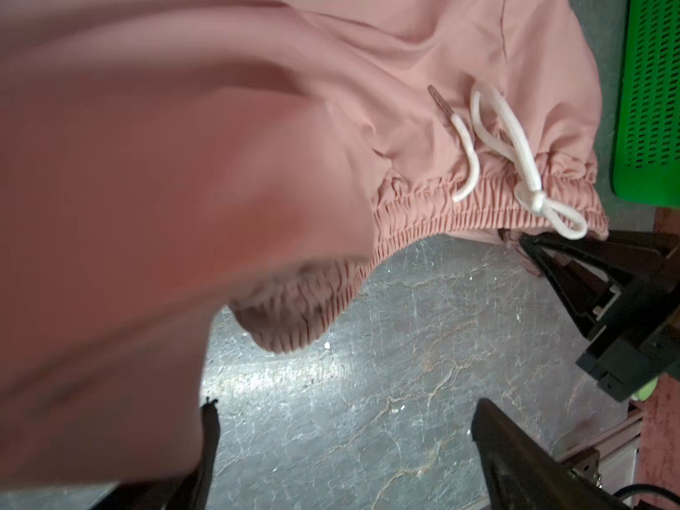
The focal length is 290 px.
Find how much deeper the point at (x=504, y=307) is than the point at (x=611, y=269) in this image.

133 mm

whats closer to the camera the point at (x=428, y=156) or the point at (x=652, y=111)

the point at (x=428, y=156)

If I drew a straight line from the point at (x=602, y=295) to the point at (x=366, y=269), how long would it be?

160 mm

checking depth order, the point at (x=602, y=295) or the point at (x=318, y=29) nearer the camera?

the point at (x=318, y=29)

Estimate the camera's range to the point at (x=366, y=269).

165 mm

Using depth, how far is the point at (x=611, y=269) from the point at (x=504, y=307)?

140 mm

